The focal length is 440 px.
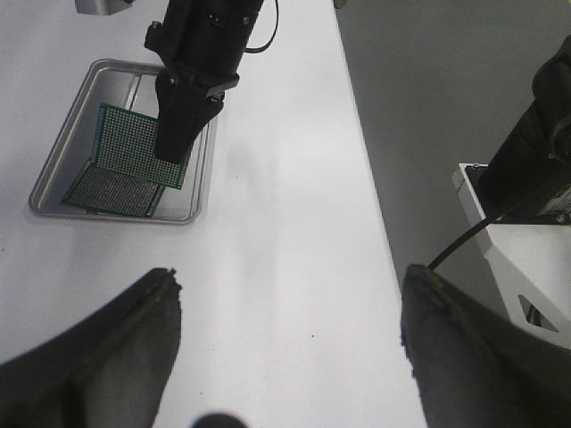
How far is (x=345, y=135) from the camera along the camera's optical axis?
0.52m

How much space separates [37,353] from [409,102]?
5.065 ft

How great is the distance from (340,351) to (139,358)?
0.28 metres

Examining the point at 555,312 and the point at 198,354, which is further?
the point at 555,312

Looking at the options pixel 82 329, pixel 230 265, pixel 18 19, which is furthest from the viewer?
pixel 18 19

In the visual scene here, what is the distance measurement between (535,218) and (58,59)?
0.55 metres

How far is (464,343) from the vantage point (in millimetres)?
81

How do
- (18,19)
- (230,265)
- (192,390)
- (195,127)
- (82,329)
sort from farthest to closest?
1. (18,19)
2. (230,265)
3. (195,127)
4. (192,390)
5. (82,329)

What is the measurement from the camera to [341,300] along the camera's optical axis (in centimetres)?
37.5

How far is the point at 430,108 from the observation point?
1.48 meters

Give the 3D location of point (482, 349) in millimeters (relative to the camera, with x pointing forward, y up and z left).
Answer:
(74, -26, -33)

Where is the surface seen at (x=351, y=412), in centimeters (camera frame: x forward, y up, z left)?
(31.8, -15.5, -4.7)

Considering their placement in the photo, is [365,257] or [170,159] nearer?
[170,159]

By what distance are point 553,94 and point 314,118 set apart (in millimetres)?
246

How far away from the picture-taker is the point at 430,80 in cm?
157.2

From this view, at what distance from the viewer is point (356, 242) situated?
16.42 inches

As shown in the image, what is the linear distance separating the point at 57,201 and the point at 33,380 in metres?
0.36

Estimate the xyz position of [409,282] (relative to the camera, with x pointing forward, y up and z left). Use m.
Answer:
(0.108, -0.021, -0.030)

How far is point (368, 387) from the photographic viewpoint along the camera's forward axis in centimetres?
33.1

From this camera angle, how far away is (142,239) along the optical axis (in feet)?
1.25

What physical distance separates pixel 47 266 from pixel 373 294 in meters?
0.27

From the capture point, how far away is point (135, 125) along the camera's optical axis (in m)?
0.37

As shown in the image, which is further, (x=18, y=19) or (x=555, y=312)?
(x=18, y=19)
